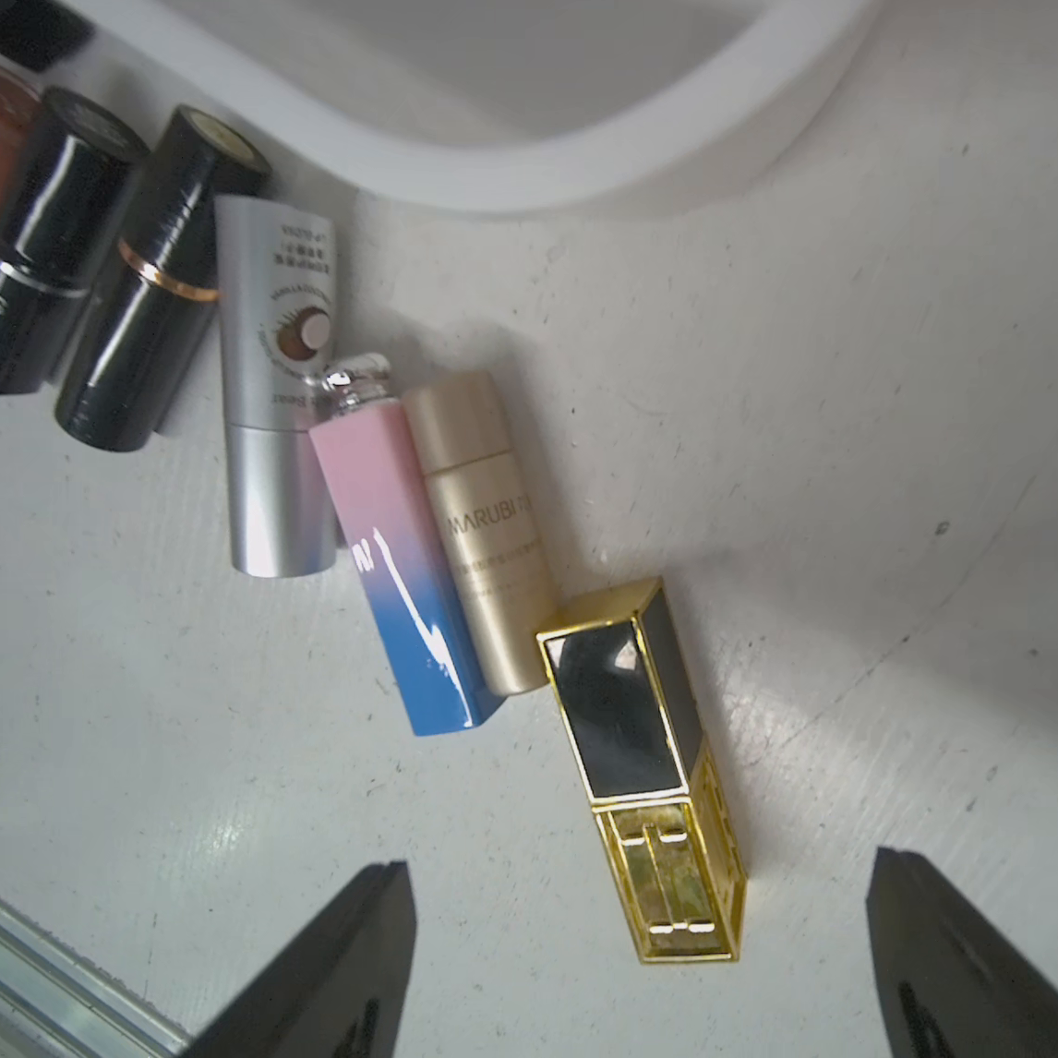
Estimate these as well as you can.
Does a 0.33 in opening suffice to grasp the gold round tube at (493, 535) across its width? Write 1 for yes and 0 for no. 0
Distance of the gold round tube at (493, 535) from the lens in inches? 5.2
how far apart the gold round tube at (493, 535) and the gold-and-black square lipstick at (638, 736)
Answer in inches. 2.0
